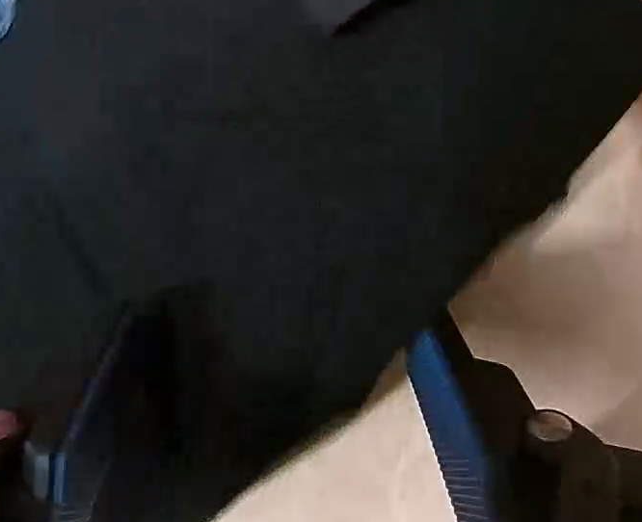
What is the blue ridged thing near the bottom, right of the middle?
A gripper finger
how far between the spot seen at <191, 116> and the spot at <571, 212>
Roughly is fine.
0.11 m.
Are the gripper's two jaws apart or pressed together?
Apart
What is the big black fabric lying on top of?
The black fabric is lying on a cream-coloured surface.
